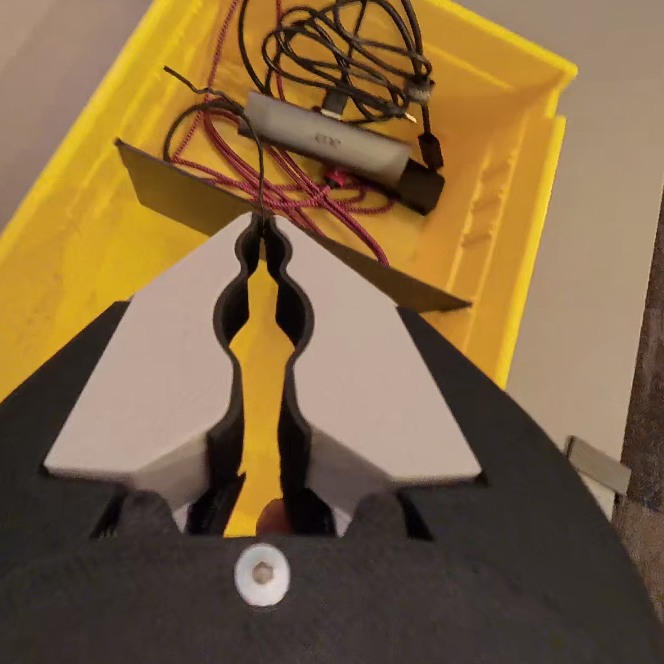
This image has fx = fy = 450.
Query: The yellow bin at 83,250 is less than 11 cm from camera, true? Return a boolean.
Result: false
Query: What depth does the camera see the surface at 139,207 at?
Result: 26.1 cm
Query: What's the z-distance of the black divider at 182,191 from the camera?
Result: 22.1 cm
Query: Checking: how far is the grey hub at 328,139 from my camera right now?
Result: 27.1 cm
Query: Camera-to-surface at 26,166 range?
Result: 24.5 cm
Query: Estimate depth: the surface at 552,510.
Result: 7.0 cm
